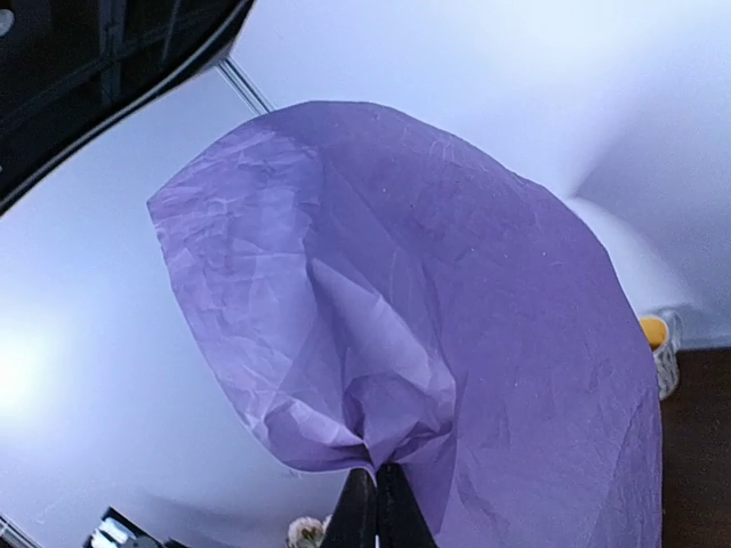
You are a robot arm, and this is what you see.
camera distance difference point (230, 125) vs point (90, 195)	0.163 m
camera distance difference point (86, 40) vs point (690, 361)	1.153 m
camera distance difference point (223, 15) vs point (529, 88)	1.970 m
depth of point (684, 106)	0.335 m
